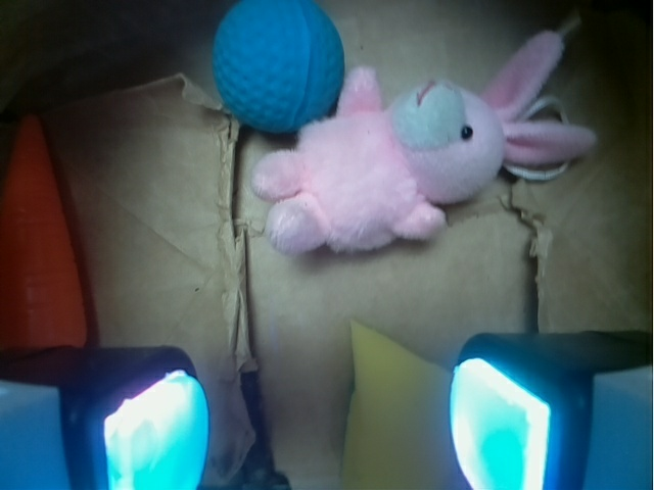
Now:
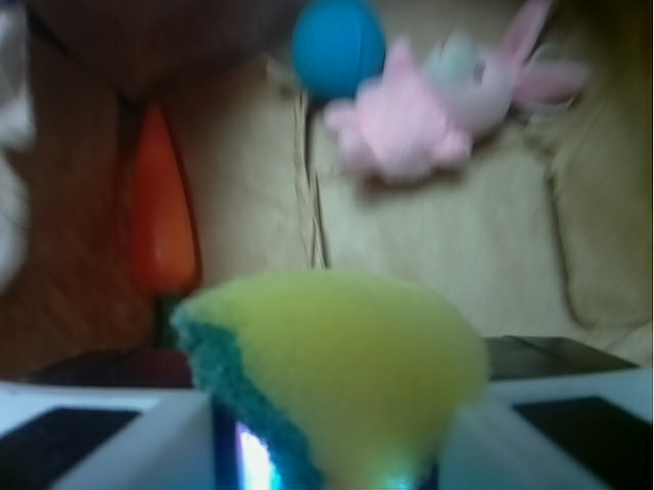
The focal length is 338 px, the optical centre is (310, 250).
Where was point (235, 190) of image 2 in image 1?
[141, 240]
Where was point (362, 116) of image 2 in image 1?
[304, 179]
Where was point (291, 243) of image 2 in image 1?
[213, 315]
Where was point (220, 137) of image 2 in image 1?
[120, 166]
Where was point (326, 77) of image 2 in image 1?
[258, 111]
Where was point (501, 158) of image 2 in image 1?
[474, 224]
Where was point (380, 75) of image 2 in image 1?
[333, 116]
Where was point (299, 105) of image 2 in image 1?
[227, 134]
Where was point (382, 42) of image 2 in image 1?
[338, 68]
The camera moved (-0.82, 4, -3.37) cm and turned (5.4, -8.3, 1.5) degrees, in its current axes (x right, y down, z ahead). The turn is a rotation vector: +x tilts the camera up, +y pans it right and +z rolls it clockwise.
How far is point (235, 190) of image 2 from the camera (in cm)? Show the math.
Match in image 1: (141, 240)
Lens distortion: small
With the camera's turn undone = (141, 240) rotated by (-5.4, 8.3, -1.5) degrees = (198, 275)
Parallax in y = 275 - 190 = 85 px
Pixels from centre = 275 - 250 = 25 px
Depth = (focal length * move down - pixels from centre * move ahead) / parallax = (338 * 4 - 25 * (-3.37)) / 85 = (1352 - (-84.25)) / 85 = 1436.25 / 85 = 16.9 cm
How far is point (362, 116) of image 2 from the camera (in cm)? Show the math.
Match in image 1: (304, 179)
Lens distortion: small
With the camera's turn undone = (304, 179) rotated by (-5.4, 8.3, -1.5) degrees = (352, 211)
Parallax in y = 211 - 116 = 95 px
Pixels from centre = 211 - 250 = -39 px
Depth = (focal length * move down - pixels from centre * move ahead) / parallax = (338 * 4 - (-39) * (-3.37)) / 95 = (1352 - 131.43) / 95 = 1220.57 / 95 = 12.8 cm
